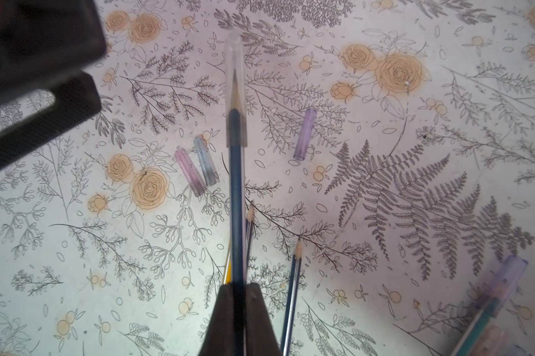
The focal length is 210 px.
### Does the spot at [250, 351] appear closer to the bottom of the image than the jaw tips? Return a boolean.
true

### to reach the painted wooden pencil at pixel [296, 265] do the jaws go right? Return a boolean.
true

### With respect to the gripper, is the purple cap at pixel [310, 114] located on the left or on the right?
right

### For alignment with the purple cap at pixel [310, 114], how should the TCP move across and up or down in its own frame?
6.5 centimeters right and 5.4 centimeters up

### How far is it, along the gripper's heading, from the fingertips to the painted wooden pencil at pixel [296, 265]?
6.2 centimeters

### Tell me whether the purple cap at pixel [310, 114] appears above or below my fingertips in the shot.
above

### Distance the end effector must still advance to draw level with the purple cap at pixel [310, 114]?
13.5 centimeters

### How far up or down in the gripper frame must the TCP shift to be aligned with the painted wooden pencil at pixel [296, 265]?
4.7 centimeters down

